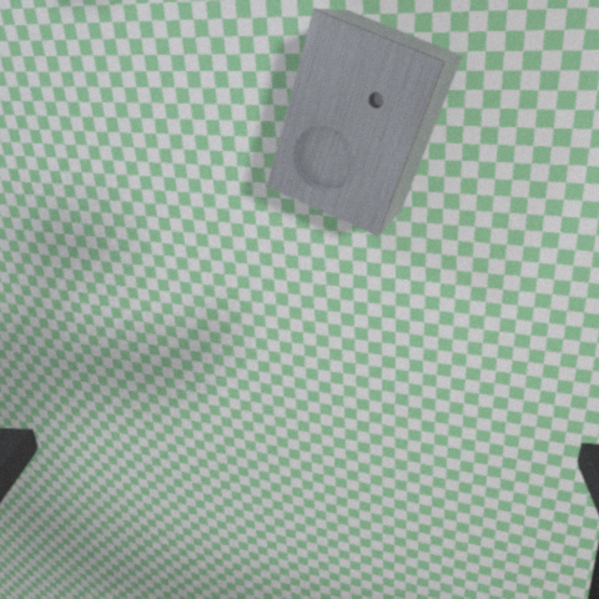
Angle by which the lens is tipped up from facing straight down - 34 deg
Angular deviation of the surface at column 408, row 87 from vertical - 90 deg
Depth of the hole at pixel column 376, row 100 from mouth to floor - 1 cm
